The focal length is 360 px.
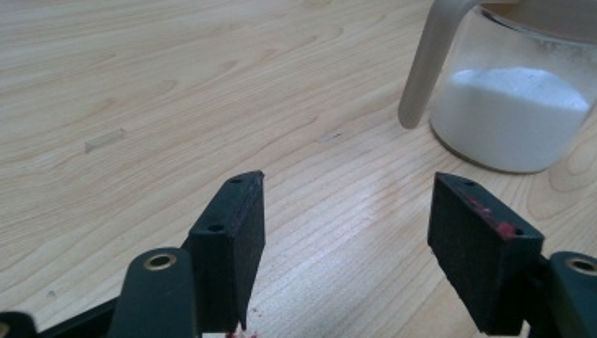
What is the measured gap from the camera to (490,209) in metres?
0.080

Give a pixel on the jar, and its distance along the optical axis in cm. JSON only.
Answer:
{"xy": [529, 82], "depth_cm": 24.3}

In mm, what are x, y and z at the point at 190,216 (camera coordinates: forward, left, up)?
(241, 73, -32)

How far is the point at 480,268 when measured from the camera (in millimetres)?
78

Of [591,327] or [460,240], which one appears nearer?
[591,327]

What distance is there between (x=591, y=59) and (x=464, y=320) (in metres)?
0.187

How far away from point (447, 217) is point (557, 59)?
208 millimetres

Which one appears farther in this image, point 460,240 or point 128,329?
point 460,240

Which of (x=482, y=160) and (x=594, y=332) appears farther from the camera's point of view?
(x=482, y=160)

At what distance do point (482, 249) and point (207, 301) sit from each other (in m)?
0.062

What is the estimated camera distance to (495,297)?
0.240ft

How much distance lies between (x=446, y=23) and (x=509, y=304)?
19.8cm

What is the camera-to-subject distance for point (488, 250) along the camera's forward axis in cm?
7.5

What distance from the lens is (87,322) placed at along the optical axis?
0.212 ft

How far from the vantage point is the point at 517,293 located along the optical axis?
0.072m

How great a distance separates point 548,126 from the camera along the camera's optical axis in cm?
25.8

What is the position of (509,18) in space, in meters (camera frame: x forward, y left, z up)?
(0.220, -0.134, 0.095)

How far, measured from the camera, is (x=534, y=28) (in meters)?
0.215
